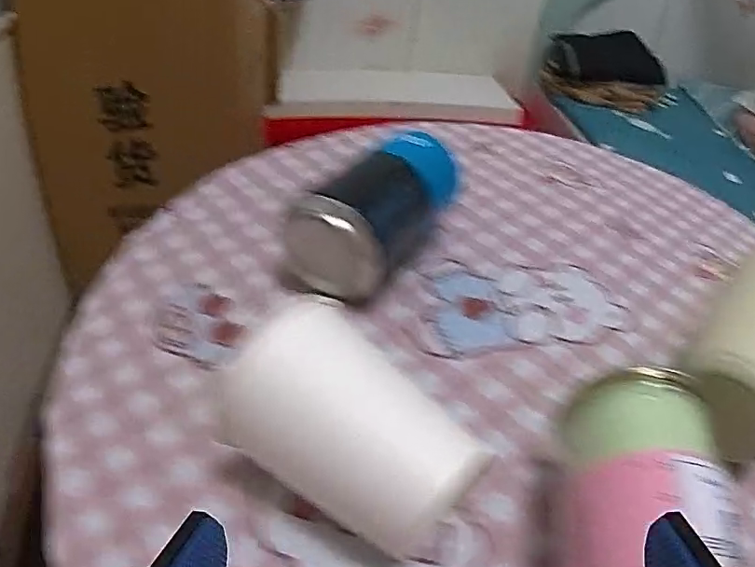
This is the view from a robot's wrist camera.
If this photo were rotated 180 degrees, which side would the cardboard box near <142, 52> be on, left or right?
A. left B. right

B

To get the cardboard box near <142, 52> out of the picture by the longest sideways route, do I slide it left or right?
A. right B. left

A

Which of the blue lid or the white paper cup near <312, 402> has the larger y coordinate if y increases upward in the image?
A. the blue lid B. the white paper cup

A

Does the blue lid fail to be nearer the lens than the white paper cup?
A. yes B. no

A

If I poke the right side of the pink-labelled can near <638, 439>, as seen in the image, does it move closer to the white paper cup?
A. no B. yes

B

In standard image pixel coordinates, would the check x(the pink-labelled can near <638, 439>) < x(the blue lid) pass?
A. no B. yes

A

